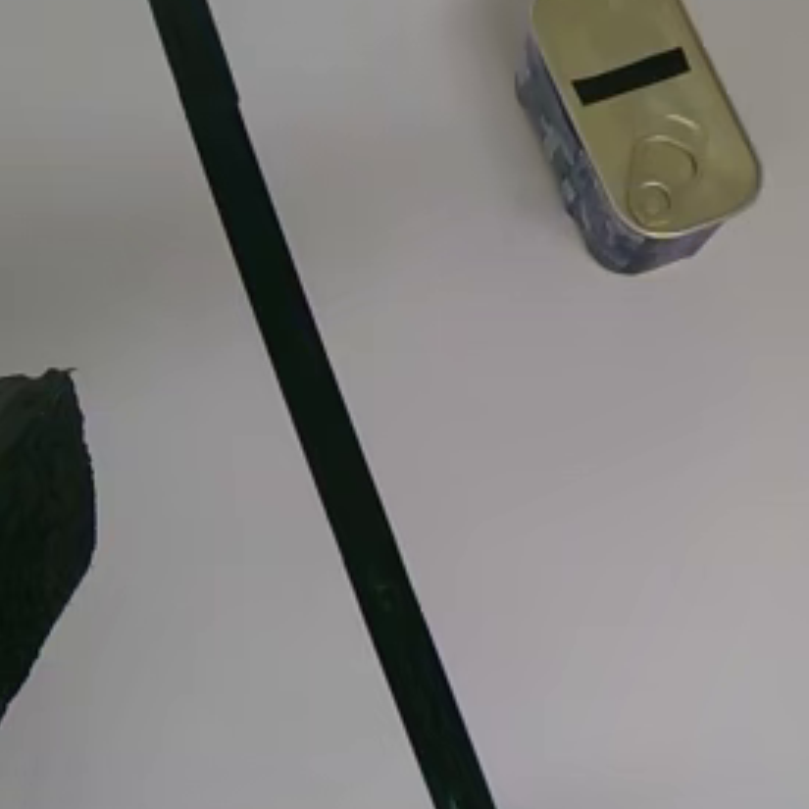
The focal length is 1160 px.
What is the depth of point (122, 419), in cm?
37.0
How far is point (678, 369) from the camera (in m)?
0.416
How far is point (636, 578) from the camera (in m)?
0.391
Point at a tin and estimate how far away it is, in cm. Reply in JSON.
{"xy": [636, 110], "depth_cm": 39.2}
